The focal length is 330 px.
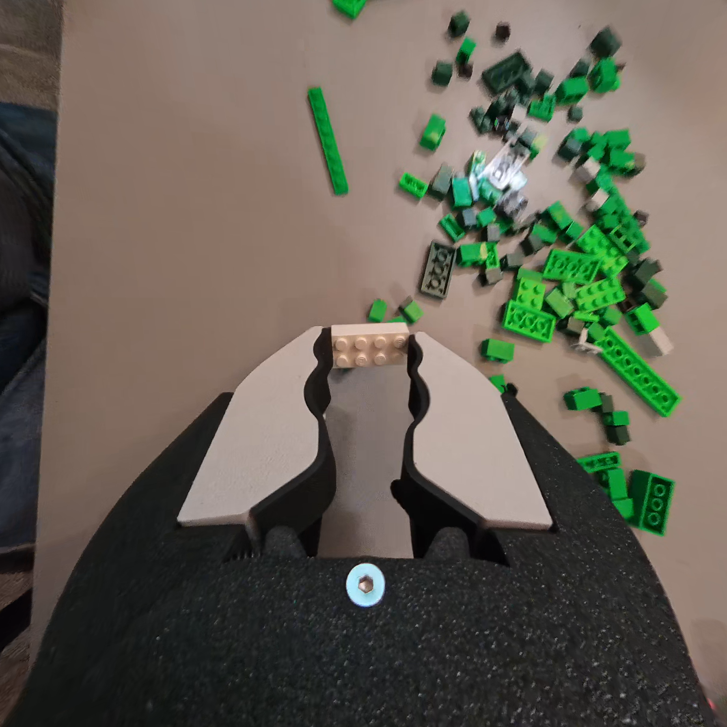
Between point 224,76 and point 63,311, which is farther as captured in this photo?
point 224,76

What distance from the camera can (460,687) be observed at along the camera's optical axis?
1.59 inches

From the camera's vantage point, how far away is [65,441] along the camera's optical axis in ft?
0.532

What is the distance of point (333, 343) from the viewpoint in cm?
13.4

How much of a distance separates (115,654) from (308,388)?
62 mm

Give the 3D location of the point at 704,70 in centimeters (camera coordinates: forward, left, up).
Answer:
(22.9, -24.7, 21.2)

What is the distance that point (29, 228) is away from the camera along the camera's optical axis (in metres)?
0.263

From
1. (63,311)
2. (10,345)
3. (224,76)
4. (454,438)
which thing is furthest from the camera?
(10,345)

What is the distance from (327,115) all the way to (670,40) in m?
0.260

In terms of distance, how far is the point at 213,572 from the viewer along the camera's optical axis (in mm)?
52

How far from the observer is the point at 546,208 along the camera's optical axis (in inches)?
8.06

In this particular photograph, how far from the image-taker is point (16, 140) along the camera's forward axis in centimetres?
28.2

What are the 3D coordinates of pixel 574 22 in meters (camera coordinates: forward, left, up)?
(0.220, -0.147, 0.235)

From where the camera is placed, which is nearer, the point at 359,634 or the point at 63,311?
the point at 359,634

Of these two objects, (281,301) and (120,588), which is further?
(281,301)

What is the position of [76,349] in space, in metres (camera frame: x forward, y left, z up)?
(0.167, 0.143, 0.007)

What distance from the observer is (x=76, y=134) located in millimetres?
176

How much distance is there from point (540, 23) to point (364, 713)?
34.6 centimetres

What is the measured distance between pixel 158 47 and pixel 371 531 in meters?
0.294

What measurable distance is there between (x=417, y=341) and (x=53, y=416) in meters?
0.179

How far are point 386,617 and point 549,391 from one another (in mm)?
185

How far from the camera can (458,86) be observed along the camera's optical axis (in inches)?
8.07

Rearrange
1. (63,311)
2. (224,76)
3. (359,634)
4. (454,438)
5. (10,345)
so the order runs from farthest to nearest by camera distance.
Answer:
(10,345), (224,76), (63,311), (454,438), (359,634)
